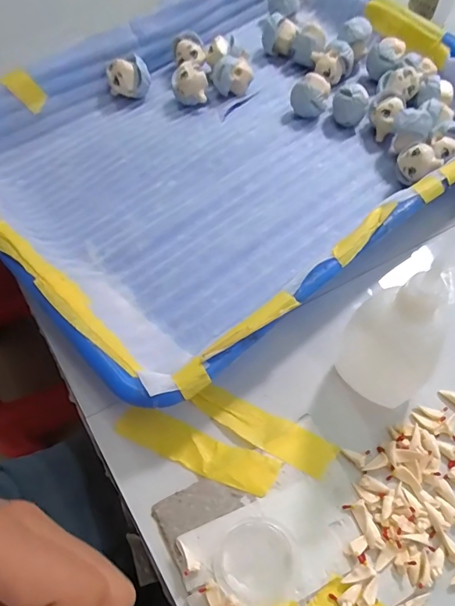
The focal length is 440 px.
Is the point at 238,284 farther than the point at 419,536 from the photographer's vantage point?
Yes

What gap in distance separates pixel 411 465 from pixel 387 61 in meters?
0.286

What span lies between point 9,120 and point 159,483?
0.256 m

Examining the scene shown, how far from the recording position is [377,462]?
20.0cm

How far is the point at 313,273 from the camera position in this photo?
9.26 inches

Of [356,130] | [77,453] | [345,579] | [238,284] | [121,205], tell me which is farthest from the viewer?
[77,453]

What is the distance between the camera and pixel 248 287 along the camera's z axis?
10.33 inches

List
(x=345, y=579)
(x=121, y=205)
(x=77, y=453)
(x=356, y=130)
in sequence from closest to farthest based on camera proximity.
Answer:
(x=345, y=579) < (x=121, y=205) < (x=356, y=130) < (x=77, y=453)

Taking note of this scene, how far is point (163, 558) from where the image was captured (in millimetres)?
184

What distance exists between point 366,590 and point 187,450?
0.107 meters

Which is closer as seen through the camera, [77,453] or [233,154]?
[233,154]

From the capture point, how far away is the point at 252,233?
11.12 inches

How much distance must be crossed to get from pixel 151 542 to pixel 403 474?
0.126 metres

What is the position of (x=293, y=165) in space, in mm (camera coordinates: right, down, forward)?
(45, -86, 314)

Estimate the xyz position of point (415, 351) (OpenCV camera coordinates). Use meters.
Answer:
(0.084, 0.022, 0.188)

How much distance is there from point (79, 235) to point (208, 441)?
15.3 centimetres

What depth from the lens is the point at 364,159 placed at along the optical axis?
31.6 cm

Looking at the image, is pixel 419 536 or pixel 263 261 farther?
pixel 263 261

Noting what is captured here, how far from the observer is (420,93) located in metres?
0.326

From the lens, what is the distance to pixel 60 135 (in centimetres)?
33.9

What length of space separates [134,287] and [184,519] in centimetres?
13.5

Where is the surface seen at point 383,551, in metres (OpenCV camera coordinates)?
(0.071, 0.112, 0.174)

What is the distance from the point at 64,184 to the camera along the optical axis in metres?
0.313
